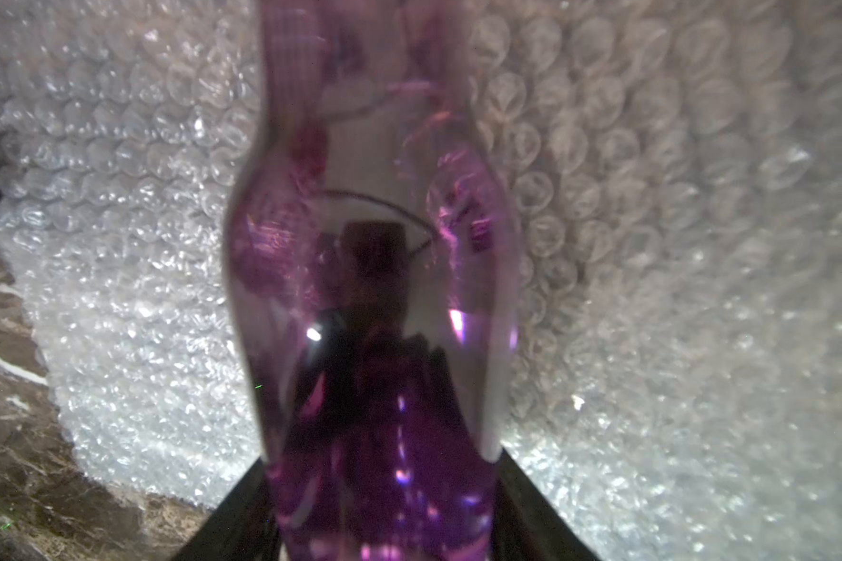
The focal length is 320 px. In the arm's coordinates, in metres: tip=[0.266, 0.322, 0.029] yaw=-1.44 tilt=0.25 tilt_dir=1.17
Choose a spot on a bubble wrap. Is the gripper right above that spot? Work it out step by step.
Bubble wrap: pixel (659, 103)
Where the gripper would land: (395, 412)
Offset right in the picture ≈ 0.056 m
Offset up in the picture ≈ 0.089 m
Picture right, in the arm's axes = (cos(yaw), sin(yaw)) = (cos(-1.44), sin(-1.44)) = (0.130, -0.991)
Picture up, in the arm's axes = (-sin(yaw), cos(yaw)) = (0.991, 0.130)
Move = offset right × picture right + offset up × picture up = 0.056 × (0.130, -0.991) + 0.089 × (0.991, 0.130) = (0.095, -0.044) m
Target = tip + move = (0.266, 0.322) + (0.095, -0.044) = (0.361, 0.278) m
Distance to move = √(0.095² + (-0.044)²) = 0.105 m
Lined up (within 0.02 m)? 0.105 ≥ 0.02, so no
